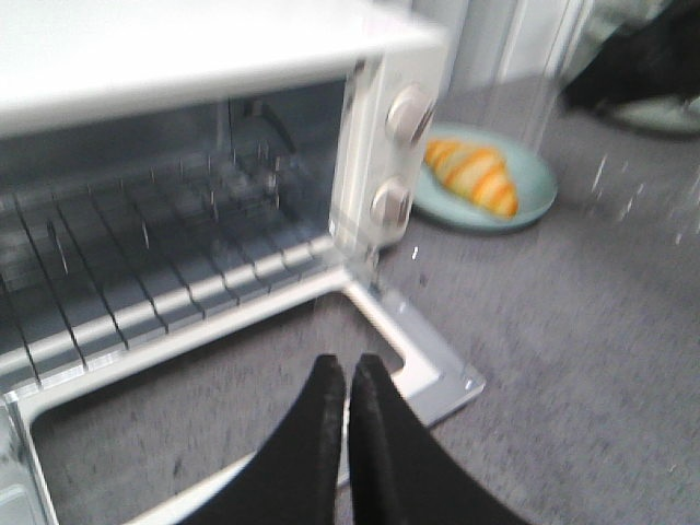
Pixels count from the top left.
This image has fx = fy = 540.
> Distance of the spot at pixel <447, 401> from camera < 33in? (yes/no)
yes
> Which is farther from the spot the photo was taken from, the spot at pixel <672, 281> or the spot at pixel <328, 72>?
the spot at pixel <672, 281>
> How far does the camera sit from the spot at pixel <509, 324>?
18.2in
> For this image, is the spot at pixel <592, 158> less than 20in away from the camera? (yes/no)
no
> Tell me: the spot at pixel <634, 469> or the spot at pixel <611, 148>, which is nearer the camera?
the spot at pixel <634, 469>
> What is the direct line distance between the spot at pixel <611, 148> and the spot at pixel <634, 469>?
20.4in
